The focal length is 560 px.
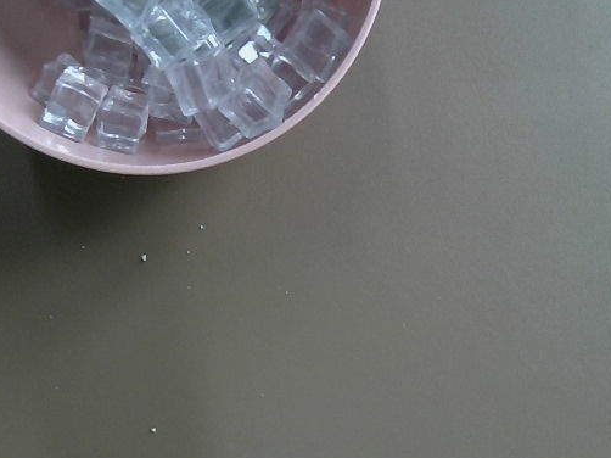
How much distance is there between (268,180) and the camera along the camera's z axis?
324mm

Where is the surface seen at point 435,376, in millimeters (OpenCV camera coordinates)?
(76, 86, 327)

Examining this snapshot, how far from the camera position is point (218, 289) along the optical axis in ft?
1.064

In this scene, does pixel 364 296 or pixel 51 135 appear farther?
pixel 364 296

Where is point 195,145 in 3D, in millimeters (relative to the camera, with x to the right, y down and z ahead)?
(-55, -42, 282)

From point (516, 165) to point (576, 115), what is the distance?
0.045 metres

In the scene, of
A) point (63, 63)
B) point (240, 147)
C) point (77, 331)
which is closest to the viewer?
point (240, 147)

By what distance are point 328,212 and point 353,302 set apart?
2.14 inches

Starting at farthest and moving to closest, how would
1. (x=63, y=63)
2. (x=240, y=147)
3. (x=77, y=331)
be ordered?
(x=77, y=331) → (x=63, y=63) → (x=240, y=147)

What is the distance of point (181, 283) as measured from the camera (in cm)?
32.4

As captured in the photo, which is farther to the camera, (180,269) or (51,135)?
(180,269)

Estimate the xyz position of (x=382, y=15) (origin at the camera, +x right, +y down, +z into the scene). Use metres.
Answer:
(0.044, -0.122, 0.325)

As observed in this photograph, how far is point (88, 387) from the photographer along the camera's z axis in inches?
12.72

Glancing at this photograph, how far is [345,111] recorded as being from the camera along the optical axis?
32.5 centimetres

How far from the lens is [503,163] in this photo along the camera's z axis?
327mm

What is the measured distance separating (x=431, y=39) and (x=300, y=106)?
0.432 ft

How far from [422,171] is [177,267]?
15.2 cm

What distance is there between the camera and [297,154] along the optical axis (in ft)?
1.065

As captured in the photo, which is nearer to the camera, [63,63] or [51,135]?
[51,135]

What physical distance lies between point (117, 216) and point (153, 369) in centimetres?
9.1

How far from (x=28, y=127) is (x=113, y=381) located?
0.156 m

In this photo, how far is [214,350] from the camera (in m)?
0.324

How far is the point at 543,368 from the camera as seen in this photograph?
1.075 ft
